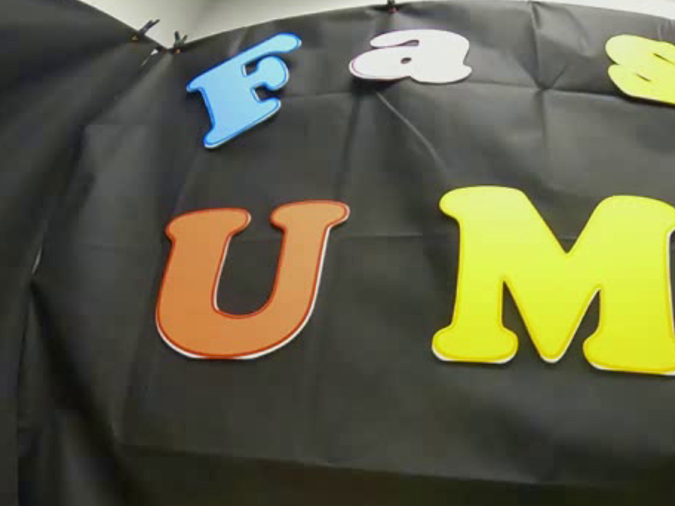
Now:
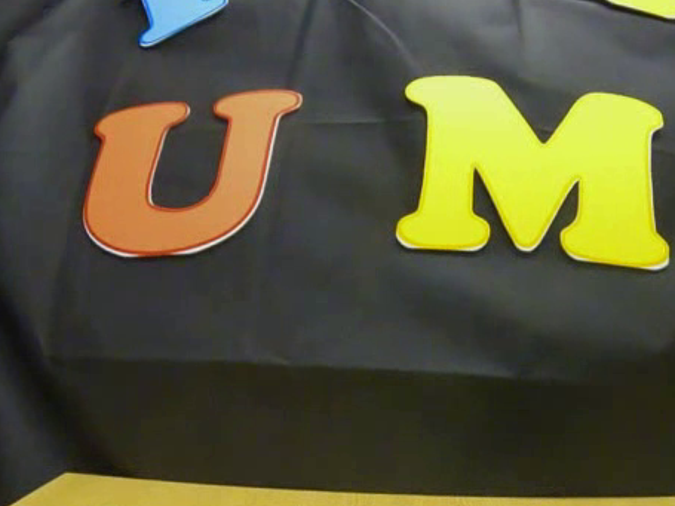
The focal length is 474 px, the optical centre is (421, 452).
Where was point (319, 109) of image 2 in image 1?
[364, 221]
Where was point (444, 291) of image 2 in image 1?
[475, 401]
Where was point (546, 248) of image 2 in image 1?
[570, 358]
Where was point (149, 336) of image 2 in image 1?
[209, 430]
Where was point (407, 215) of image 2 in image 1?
[442, 328]
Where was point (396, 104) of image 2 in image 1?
[432, 216]
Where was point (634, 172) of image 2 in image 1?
[653, 278]
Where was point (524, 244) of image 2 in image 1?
[549, 355]
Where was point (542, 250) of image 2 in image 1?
[566, 360]
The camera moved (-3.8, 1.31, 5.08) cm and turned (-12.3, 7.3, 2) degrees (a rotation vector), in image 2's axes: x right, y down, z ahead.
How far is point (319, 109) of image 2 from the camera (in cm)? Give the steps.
Same point in image 1: (364, 221)
Lens distortion: too large to triangulate
Estimated depth ≈ 45.1 cm
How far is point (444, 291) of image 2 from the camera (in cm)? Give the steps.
Same point in image 1: (475, 401)
Lens distortion: too large to triangulate
Estimated depth ≈ 52.6 cm
